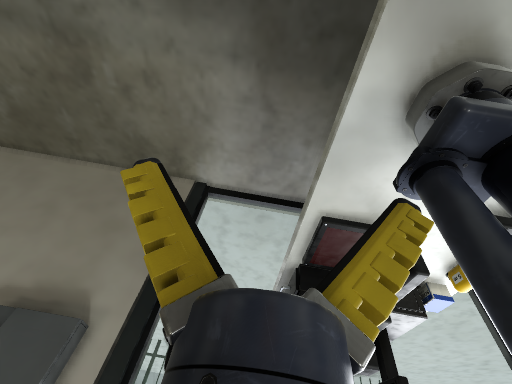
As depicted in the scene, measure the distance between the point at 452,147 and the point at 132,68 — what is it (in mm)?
1586

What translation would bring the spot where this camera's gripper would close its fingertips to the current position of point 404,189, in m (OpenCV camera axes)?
(0.212, -0.005, 0.232)

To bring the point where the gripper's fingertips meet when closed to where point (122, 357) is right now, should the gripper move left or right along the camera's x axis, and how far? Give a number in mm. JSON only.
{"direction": "left", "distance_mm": 577}

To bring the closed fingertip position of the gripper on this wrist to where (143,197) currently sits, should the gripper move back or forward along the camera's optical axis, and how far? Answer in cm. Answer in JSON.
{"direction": "back", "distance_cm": 2.7}

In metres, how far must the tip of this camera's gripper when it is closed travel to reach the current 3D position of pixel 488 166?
0.35

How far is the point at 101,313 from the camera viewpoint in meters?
1.11

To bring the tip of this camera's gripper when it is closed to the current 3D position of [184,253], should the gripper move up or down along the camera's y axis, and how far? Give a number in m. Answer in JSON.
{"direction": "down", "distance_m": 0.019}

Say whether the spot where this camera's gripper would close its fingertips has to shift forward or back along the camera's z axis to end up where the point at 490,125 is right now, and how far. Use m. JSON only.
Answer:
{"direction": "forward", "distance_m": 0.165}

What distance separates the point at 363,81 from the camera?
44.0 centimetres

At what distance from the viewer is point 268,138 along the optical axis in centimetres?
156.5

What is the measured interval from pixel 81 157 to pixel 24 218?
24.25 inches

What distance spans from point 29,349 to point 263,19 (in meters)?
1.72

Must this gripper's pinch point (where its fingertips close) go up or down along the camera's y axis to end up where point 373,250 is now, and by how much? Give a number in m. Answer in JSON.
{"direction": "down", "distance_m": 0.020}

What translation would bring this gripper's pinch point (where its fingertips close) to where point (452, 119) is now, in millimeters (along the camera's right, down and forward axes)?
(234, -91, 172)

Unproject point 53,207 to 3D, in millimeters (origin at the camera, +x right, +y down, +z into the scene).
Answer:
(-1302, 100, 1525)

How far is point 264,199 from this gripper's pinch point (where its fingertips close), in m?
1.76

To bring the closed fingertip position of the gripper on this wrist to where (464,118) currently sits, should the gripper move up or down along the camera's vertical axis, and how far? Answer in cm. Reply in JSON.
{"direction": "up", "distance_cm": 9.0}

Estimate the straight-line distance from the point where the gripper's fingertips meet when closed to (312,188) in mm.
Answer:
531

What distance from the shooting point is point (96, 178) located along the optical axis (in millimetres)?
1766

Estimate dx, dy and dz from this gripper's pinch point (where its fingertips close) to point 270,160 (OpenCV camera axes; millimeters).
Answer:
(93, -224, 1555)
